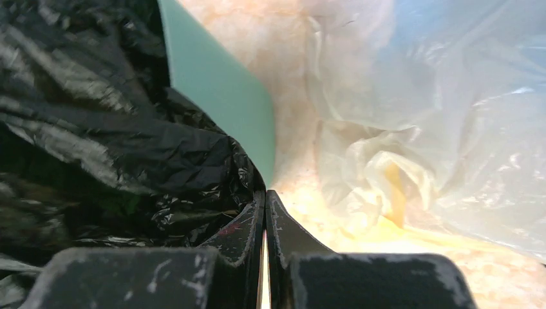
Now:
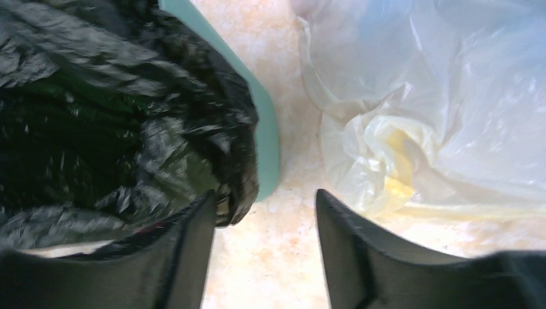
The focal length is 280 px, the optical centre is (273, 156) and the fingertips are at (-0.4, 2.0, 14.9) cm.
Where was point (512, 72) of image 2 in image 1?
[521, 138]
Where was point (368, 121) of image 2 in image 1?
[371, 155]
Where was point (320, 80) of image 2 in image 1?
[326, 95]
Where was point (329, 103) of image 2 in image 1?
[332, 119]
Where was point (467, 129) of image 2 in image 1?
[466, 186]
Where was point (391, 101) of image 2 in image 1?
[398, 137]
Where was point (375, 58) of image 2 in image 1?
[389, 96]
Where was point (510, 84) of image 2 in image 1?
[517, 149]
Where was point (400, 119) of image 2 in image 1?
[404, 159]
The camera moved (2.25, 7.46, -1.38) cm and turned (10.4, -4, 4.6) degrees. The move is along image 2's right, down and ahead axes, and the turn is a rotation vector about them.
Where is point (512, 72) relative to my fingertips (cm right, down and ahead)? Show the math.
Same point in image 1: (521, 138)
Lens distortion: small
With the camera's turn undone = (521, 138) rotated by (-10.4, 4, -4.6) degrees = (557, 167)
Parallax in y = 167 - 72 = 95 px
Pixels from centre = 167 - 156 = 11 px
Depth = (focal length * move down - pixels from centre * move ahead) / parallax = (280 * 7.46 - 11 * (-1.38)) / 95 = (2088.8 - (-15.18)) / 95 = 2103.98 / 95 = 22.1 cm
Right of the camera ≈ 19.2 cm
Down from the camera ≈ -6.8 cm
Offset = (right, down, depth) - fingertips = (19.2, -6.8, 22.1) - (-0.4, 2.0, 14.9) = (19.6, -8.8, 7.2) cm
Between the fingers? no
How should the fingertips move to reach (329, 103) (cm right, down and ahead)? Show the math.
Same point in image 1: (332, 119)
Lens distortion: small
With the camera's turn undone = (332, 119) rotated by (-10.4, 4, -4.6) degrees = (351, 164)
Parallax in y = 164 - 103 = 61 px
Pixels from centre = 164 - 156 = 8 px
Depth = (focal length * move down - pixels from centre * move ahead) / parallax = (280 * 7.46 - 8 * (-1.38)) / 61 = (2088.8 - (-11.04)) / 61 = 2099.84 / 61 = 34.4 cm
Right of the camera = (x - centre x) * depth / focal length = (329 - 273) * 34.4 / 280 = 6.9 cm
Down from the camera = (y - centre y) * depth / focal length = (103 - 156) * 34.4 / 280 = -6.5 cm
Offset = (right, down, depth) - fingertips = (6.9, -6.5, 34.4) - (-0.4, 2.0, 14.9) = (7.3, -8.5, 19.5) cm
Between the fingers? no
